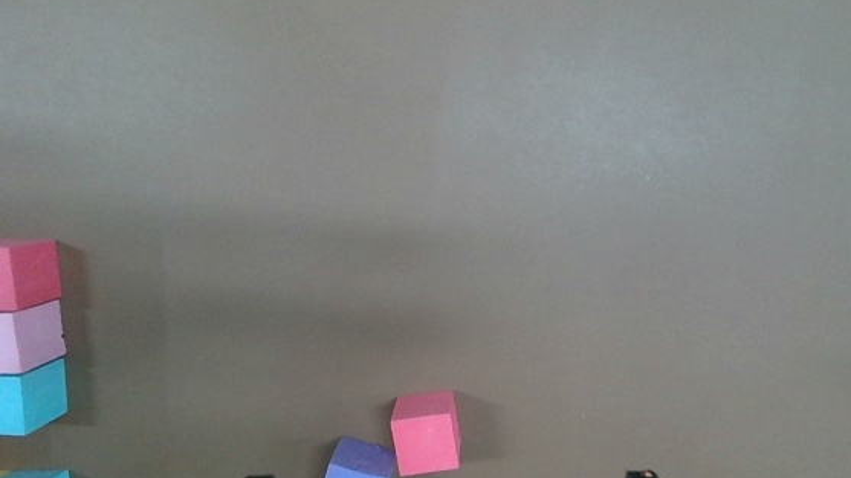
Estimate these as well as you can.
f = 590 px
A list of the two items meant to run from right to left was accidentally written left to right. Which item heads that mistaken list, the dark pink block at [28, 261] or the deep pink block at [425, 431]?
the dark pink block
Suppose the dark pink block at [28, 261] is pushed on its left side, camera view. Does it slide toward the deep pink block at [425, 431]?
yes
